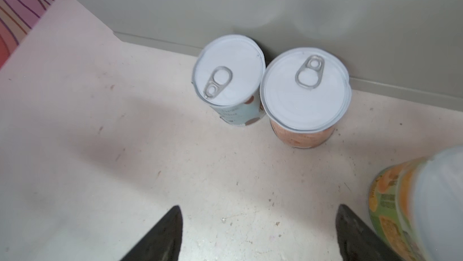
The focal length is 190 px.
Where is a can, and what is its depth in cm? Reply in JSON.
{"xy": [454, 202], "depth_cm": 9.7}
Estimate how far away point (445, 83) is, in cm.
16.2
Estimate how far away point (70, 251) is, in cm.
22.0
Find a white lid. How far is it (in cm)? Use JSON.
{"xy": [305, 109], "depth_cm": 15.6}
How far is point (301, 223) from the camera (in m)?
0.180
